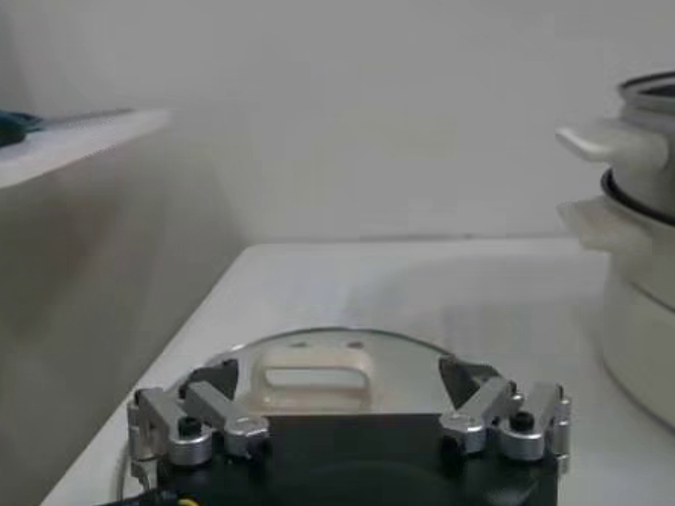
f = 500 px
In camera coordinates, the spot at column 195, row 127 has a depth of 690 mm.
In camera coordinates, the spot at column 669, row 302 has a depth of 325 mm.
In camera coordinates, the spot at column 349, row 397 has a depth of 348 mm.
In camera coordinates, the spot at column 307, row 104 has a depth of 662 mm.
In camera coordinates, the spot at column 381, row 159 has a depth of 678 mm.
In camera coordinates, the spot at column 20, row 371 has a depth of 892 mm.
